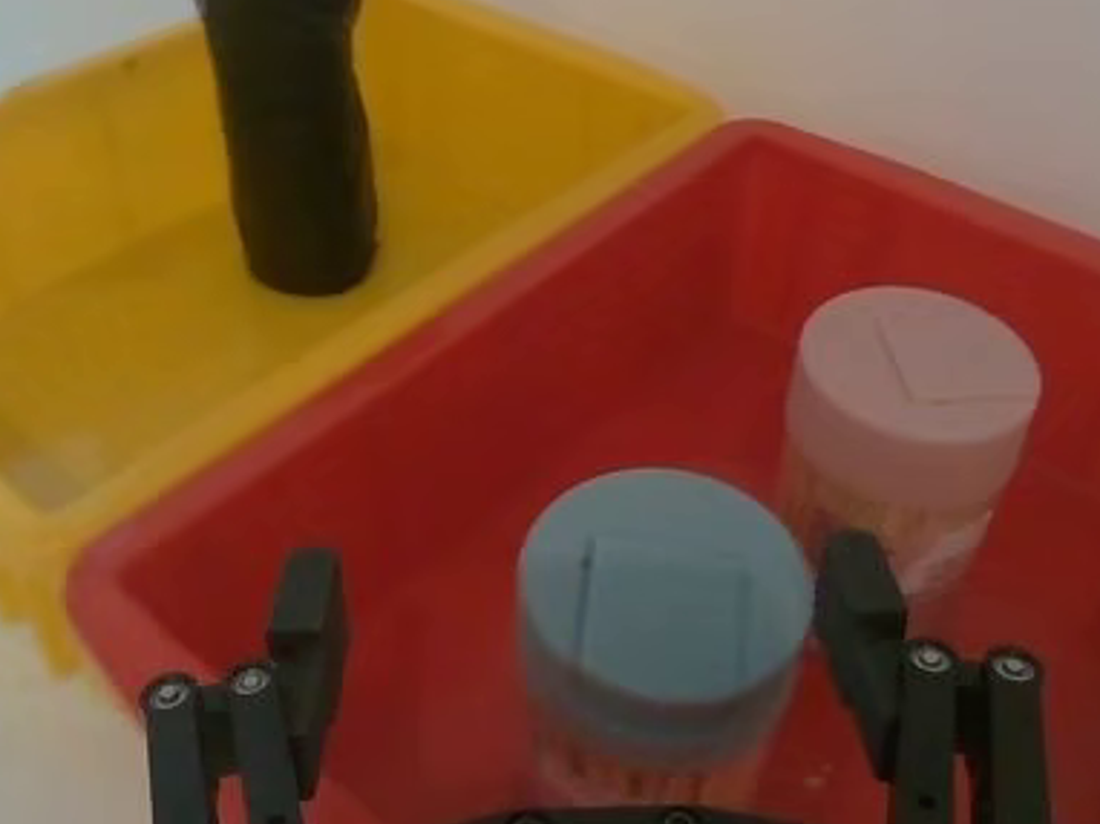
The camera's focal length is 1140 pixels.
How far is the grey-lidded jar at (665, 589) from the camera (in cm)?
20.0
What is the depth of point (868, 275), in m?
0.34
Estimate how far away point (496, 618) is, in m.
0.28
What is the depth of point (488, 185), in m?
0.44
